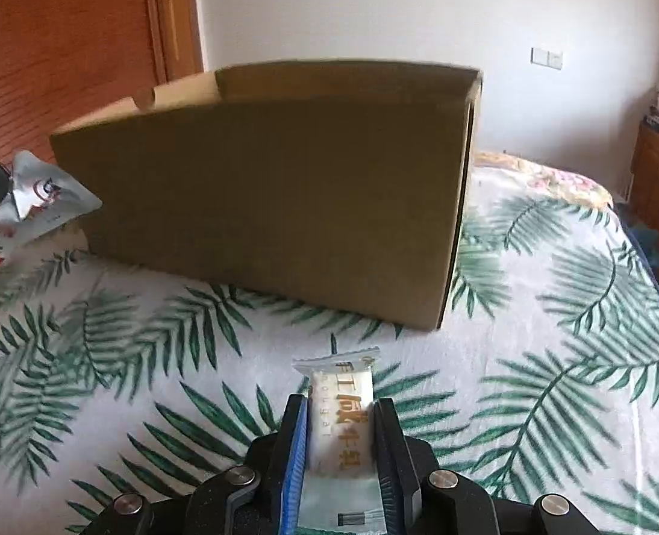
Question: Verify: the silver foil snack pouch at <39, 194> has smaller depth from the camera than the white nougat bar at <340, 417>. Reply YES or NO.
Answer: NO

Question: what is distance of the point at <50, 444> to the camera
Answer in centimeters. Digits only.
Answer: 13.9

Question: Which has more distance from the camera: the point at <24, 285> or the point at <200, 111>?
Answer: point at <24, 285>

